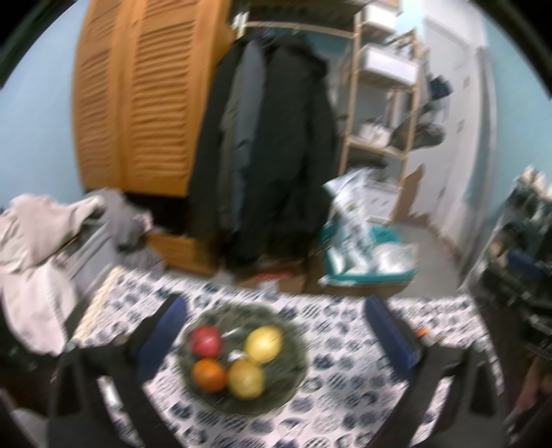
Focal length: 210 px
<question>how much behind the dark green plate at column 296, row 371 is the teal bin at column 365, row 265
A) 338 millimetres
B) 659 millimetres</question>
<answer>A</answer>
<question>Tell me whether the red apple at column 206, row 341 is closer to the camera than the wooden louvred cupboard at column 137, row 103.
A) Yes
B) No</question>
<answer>A</answer>
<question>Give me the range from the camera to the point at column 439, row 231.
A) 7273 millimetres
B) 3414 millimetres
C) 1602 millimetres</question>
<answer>C</answer>
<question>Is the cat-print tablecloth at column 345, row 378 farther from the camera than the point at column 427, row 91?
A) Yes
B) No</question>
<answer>B</answer>
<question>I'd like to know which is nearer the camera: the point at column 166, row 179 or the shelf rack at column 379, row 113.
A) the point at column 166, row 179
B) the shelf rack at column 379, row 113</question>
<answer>A</answer>
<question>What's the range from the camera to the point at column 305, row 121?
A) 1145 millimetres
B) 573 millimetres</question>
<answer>B</answer>
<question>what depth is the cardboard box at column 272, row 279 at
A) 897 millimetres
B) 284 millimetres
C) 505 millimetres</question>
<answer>A</answer>
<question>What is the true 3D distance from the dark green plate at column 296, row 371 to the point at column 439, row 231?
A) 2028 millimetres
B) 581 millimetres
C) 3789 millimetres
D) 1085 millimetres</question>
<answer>A</answer>
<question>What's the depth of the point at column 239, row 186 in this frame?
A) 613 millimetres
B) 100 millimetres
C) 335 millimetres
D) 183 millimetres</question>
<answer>A</answer>
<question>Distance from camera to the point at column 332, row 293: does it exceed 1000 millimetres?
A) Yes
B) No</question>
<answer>B</answer>
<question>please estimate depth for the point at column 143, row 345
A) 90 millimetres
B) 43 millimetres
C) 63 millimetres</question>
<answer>C</answer>
